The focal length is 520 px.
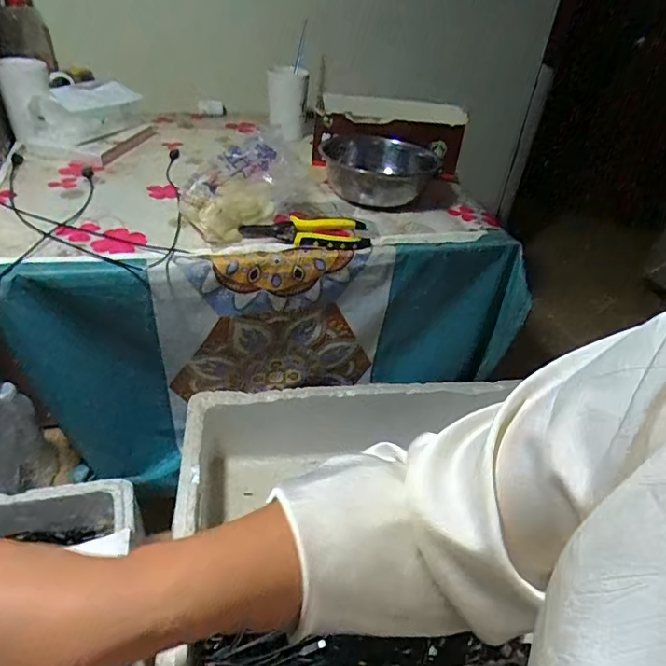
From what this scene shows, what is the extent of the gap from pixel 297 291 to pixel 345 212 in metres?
0.17

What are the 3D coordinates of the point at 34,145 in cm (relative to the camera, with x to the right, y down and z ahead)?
(-47.4, -29.7, 82.6)

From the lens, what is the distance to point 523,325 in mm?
830

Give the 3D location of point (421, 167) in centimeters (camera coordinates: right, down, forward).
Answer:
(14.7, -27.6, 86.8)

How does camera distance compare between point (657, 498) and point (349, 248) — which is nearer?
point (657, 498)

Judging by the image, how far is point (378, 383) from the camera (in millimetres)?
840

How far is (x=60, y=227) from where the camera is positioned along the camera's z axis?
0.65 metres

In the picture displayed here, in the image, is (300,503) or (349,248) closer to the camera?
(300,503)

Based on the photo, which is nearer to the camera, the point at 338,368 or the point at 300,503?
the point at 300,503

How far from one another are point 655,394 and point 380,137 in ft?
2.30

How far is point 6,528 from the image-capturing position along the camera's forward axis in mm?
706

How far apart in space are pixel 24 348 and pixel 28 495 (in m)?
0.22

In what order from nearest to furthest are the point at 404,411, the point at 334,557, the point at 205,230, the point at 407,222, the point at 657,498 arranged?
the point at 657,498, the point at 334,557, the point at 205,230, the point at 407,222, the point at 404,411

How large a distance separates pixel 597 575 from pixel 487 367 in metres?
0.68

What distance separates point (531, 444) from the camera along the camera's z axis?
0.926ft

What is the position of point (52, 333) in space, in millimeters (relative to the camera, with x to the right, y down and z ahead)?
(-339, 1, 630)

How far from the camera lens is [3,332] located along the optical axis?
60.7 centimetres

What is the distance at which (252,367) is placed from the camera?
776 millimetres

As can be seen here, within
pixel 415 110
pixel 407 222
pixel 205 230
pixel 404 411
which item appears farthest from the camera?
pixel 415 110

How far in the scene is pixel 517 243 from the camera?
2.536 feet

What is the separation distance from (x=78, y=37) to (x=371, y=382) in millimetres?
909

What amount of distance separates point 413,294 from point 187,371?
0.35 meters

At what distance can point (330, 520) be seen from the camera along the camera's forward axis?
0.979ft
